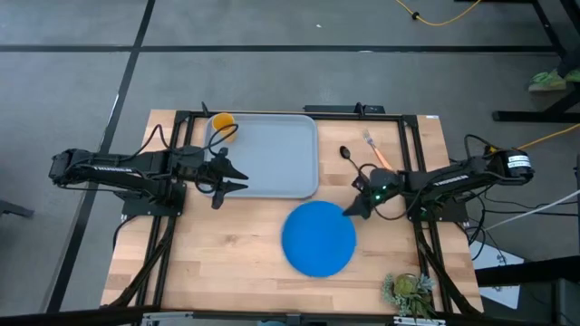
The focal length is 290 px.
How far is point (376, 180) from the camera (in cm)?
84.8
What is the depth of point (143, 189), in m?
0.89
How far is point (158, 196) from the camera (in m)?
0.91
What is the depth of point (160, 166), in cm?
74.8
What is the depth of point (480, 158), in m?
0.72
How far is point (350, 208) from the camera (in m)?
0.96
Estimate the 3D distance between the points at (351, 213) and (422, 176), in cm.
25.4
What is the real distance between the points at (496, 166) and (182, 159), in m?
0.79
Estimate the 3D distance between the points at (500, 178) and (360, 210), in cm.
36.0
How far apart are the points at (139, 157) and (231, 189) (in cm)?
26.0
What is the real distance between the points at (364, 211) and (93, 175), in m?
0.78
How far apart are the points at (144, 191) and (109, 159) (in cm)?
18.8
